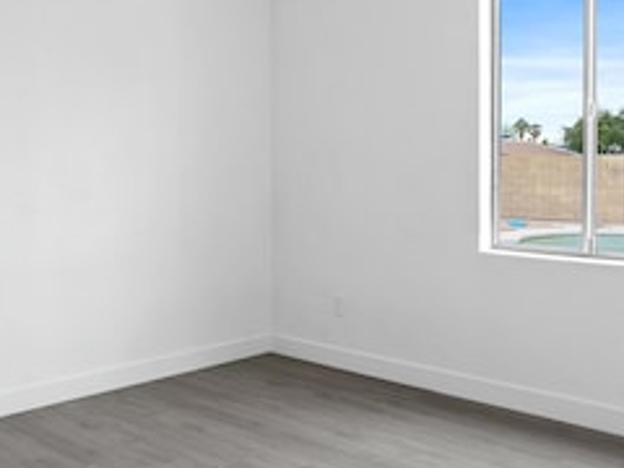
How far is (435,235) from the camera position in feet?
14.9

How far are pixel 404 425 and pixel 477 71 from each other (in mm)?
1937

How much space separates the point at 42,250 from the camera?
13.5ft

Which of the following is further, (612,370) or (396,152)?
(396,152)

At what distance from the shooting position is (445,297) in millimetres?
4526

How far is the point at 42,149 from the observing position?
13.4ft

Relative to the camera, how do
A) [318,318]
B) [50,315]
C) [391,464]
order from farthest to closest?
[318,318], [50,315], [391,464]

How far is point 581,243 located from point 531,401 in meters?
0.87

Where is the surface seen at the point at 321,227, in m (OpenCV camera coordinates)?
(0.04, -0.05, 5.10)

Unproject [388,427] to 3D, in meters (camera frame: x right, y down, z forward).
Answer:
(0.37, 0.96, 3.96)

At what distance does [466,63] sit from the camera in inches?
170

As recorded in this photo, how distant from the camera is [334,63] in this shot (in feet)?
16.2

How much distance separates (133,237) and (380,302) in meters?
1.57

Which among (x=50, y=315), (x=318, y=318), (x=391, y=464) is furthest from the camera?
(x=318, y=318)

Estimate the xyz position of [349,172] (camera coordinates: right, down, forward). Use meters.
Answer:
(0.22, -0.40, 4.91)

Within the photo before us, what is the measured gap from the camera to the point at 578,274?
4025 mm

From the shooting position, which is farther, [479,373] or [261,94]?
[261,94]

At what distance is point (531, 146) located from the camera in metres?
4.35

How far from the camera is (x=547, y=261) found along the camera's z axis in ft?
13.5

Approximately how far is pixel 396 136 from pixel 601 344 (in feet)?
5.30

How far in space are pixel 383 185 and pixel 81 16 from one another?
2.06 metres

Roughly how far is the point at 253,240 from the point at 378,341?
44.1 inches
